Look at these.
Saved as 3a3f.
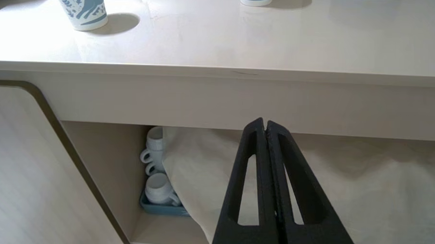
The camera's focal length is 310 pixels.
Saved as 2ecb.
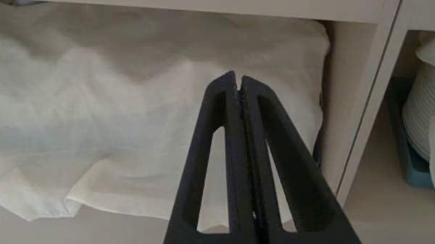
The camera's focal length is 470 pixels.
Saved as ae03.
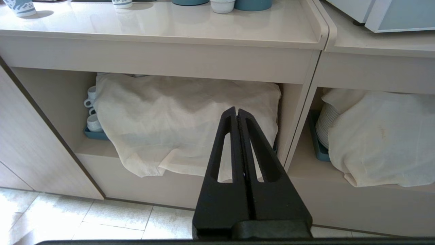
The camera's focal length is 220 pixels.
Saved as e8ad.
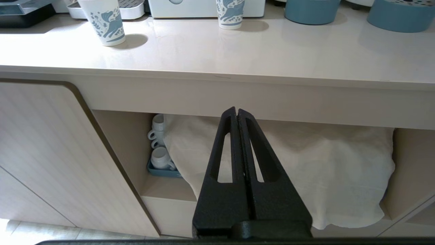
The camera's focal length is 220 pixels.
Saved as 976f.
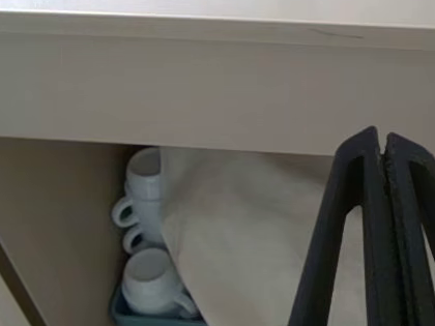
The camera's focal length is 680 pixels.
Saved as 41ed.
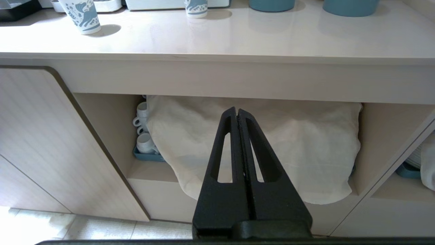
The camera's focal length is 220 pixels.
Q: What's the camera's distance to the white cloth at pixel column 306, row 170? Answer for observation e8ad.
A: 651mm.
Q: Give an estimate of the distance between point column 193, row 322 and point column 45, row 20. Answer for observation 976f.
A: 456mm.
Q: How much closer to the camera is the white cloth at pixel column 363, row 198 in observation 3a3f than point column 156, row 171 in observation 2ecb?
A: 195mm.
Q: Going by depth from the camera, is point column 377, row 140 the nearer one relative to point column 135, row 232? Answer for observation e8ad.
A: Yes.
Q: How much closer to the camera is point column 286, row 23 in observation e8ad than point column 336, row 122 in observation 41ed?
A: 166mm.
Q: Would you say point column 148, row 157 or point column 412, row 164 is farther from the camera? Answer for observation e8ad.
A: Point column 148, row 157.
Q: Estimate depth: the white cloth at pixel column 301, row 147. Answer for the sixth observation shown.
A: 684mm.
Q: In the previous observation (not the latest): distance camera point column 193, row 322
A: 778mm.
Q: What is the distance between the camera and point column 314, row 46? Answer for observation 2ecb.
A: 790mm.
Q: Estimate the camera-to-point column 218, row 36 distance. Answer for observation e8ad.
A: 471mm.
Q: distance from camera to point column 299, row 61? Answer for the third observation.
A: 487mm.
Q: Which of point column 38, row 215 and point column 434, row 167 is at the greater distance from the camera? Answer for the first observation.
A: Point column 38, row 215.
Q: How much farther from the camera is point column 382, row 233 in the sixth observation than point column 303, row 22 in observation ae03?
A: 330mm.
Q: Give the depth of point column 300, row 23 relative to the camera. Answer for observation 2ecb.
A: 802mm.
